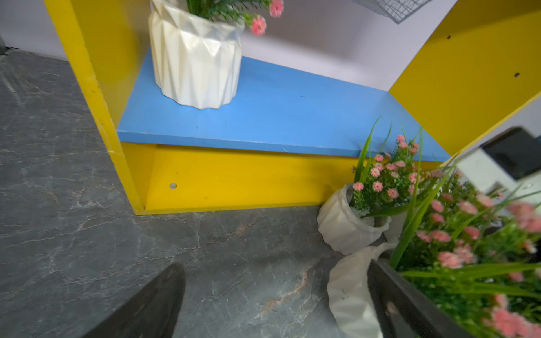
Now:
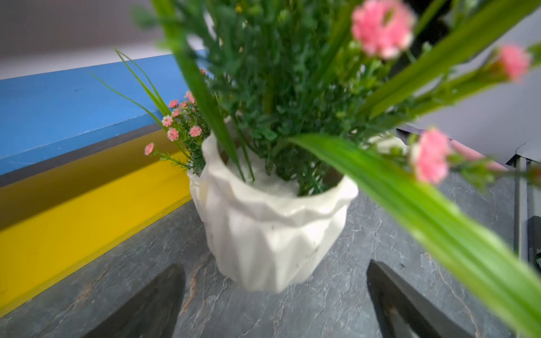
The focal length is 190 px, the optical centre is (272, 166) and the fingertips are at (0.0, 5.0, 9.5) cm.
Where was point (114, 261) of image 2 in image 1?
[259, 219]
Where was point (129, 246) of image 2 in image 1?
[269, 214]
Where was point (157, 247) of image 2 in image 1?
[286, 228]
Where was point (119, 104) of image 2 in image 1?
[331, 129]
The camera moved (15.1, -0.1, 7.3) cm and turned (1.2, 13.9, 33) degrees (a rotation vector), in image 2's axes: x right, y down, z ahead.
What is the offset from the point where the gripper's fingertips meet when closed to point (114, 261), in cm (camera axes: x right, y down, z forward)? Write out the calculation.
Same point in image 1: (259, 219)
Lens distortion: small
Corrected for the turn = (259, 219) rotated by (-1.2, -13.9, -33) degrees = (247, 236)
Shift in x = 247 − 114 = 133 px
Pixels from centre = 247 − 272 = -25 px
Depth = (focal length × move right − pixels from centre × move ahead) ÷ shift = (190 × 15.1 − (-25) × 7.3) ÷ 133 = (2869 − (-182.5)) ÷ 133 = 3051.5 ÷ 133 = 22.9 cm
Right of the camera ≈ -19.1 cm
Down from the camera ≈ 10.8 cm
Offset = (right, down, depth) − fingertips = (-19.1, 10.8, 22.9) − (0.0, 5.0, 9.5) = (-19.1, 5.8, 13.4) cm
Between the fingers? no
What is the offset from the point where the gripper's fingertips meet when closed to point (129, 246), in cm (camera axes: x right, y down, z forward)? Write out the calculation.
Same point in image 1: (269, 214)
Lens distortion: small
Corrected for the turn = (269, 214) rotated by (-1.2, -13.9, -33) degrees = (253, 226)
Shift in x = 253 − 129 = 124 px
Pixels from centre = 253 − 272 = -19 px
Depth = (focal length × move right − pixels from centre × move ahead) ÷ shift = (190 × 15.1 − (-19) × 7.3) ÷ 124 = (2869 − (-138.7)) ÷ 124 = 3007.7 ÷ 124 = 24.3 cm
Right of the camera ≈ -18.4 cm
Down from the camera ≈ 9.5 cm
Offset = (right, down, depth) − fingertips = (-18.4, 9.5, 24.3) − (0.0, 5.0, 9.5) = (-18.4, 4.5, 14.8) cm
Between the fingers? no
